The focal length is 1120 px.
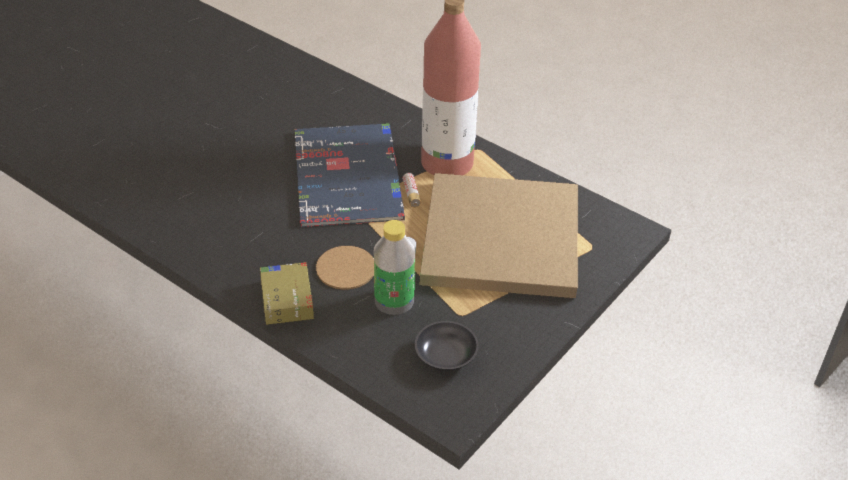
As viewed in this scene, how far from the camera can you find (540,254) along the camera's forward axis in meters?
1.700

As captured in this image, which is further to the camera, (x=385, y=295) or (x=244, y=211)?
(x=244, y=211)

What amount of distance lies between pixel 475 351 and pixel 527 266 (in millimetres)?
186

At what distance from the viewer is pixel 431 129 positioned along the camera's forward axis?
1.806 m

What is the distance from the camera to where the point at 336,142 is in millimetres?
1910

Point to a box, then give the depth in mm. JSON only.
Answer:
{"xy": [286, 293], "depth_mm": 1623}

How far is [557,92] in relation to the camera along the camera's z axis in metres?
3.061

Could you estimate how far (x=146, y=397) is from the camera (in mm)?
2274

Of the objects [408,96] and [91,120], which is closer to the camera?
[91,120]

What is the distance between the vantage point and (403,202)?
1.816m

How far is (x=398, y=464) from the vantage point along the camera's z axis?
2167 mm

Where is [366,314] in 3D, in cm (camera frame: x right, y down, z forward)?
(-8.4, 10.9, 163.7)

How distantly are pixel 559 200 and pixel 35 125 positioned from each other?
91.2 centimetres

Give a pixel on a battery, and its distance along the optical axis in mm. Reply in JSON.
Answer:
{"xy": [411, 190], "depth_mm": 1810}

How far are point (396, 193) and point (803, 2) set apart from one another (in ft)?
6.912

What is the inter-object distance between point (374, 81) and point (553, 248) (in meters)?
1.481

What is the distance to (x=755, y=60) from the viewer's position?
319.1 cm

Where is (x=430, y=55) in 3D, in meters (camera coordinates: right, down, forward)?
(0.010, -0.282, 1.715)

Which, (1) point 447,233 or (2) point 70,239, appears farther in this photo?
(2) point 70,239
